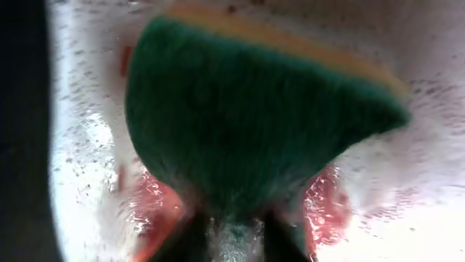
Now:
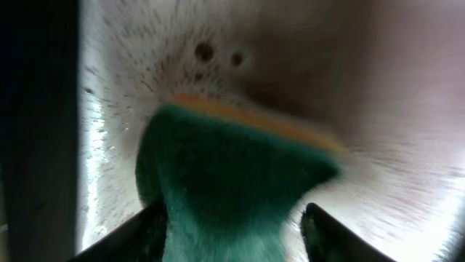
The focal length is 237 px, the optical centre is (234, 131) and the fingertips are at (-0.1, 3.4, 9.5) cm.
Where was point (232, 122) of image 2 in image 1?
[259, 44]
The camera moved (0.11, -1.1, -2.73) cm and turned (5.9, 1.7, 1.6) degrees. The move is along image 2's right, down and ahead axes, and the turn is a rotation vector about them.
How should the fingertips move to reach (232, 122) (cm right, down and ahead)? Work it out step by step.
In image 1: (259, 44)
Lens distortion: small
With the camera's turn undone = (259, 44) rotated by (-5.9, -1.7, -1.6) degrees = (249, 70)
Disparity in y = 70 − 122 = -52 px
Pixels from centre = 70 − 131 = -61 px
Depth = (focal length × move down − pixels from centre × move ahead) ÷ disparity = (237 × (-1.1) − (-61) × (-2.73)) ÷ (-52) = (-260.7 − 166.53) ÷ (-52) = -427.23 ÷ (-52) = 8.2 cm
Right of the camera = (x − centre x) × depth ÷ focal length = (232 − 234) × 8.2 ÷ 237 = -0.1 cm
Down from the camera = (y − centre y) × depth ÷ focal length = (122 − 131) × 8.2 ÷ 237 = -0.3 cm
From the fingertips = (right, down, depth) − fingertips = (-0.1, -0.3, 8.2) − (-0.1, 3.4, 9.5) = (0.0, -3.7, -1.3) cm
Is that point where the fingertips would close? no
